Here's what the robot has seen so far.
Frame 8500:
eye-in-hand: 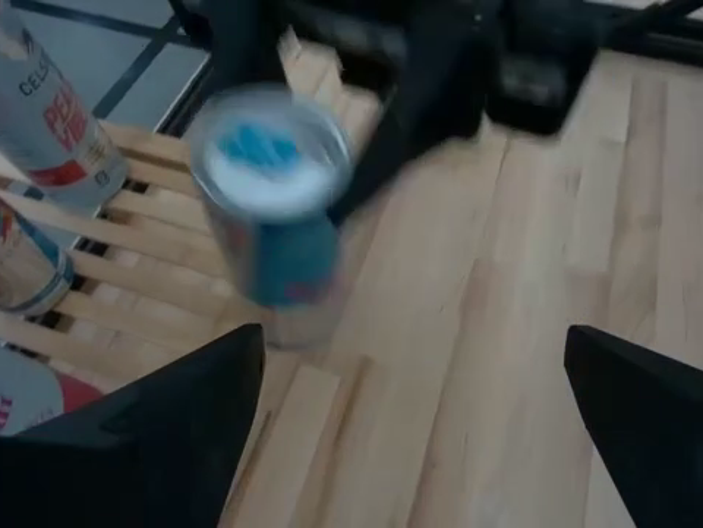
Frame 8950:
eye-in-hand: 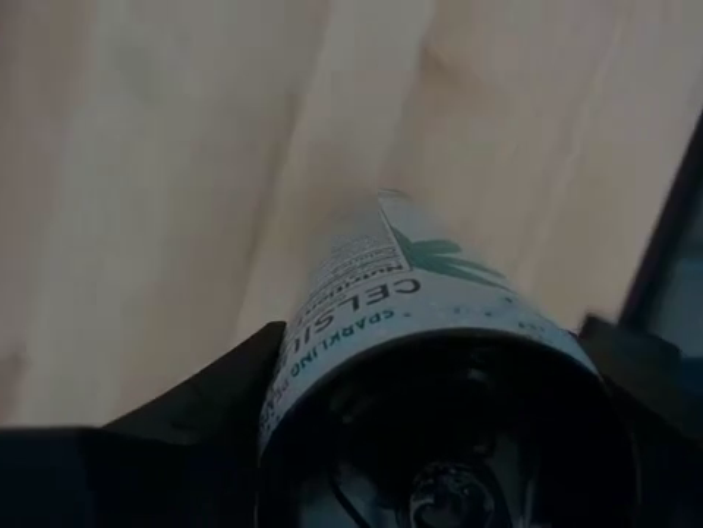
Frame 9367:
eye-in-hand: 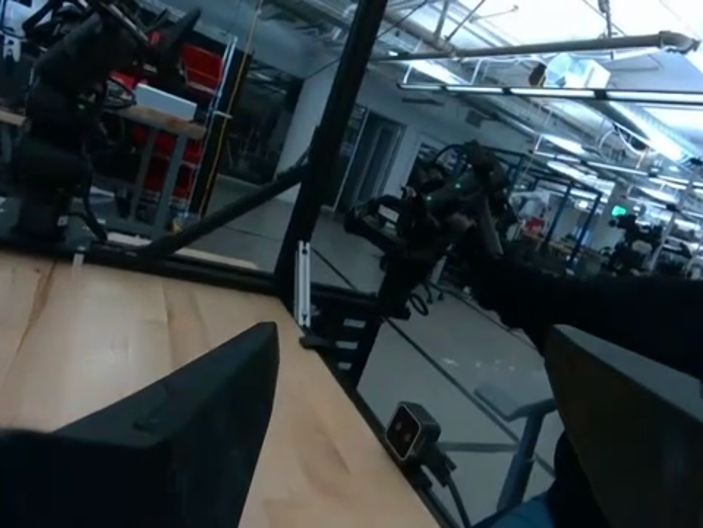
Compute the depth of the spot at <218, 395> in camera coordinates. 7.4 cm
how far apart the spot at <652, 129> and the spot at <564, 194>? 124.9 cm
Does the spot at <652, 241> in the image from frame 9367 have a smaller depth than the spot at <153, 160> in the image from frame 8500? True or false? False
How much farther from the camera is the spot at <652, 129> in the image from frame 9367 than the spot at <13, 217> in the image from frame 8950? 471.5 cm
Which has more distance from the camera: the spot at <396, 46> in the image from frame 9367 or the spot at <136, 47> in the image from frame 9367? The spot at <396, 46> in the image from frame 9367
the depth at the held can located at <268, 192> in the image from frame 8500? 14.8 cm
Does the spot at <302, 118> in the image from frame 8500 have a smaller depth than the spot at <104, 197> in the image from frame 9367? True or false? True
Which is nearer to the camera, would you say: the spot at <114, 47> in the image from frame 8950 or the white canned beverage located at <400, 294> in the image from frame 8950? The white canned beverage located at <400, 294> in the image from frame 8950
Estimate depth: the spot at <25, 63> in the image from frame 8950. 21.6 cm
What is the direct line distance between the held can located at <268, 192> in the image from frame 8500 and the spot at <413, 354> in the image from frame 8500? 33.6 cm
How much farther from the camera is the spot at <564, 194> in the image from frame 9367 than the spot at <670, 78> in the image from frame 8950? 465.5 cm
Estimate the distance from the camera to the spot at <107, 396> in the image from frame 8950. 24.9 cm
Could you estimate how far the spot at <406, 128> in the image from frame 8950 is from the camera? 23.2 cm
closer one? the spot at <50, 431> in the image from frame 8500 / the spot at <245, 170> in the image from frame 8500 The spot at <50, 431> in the image from frame 8500
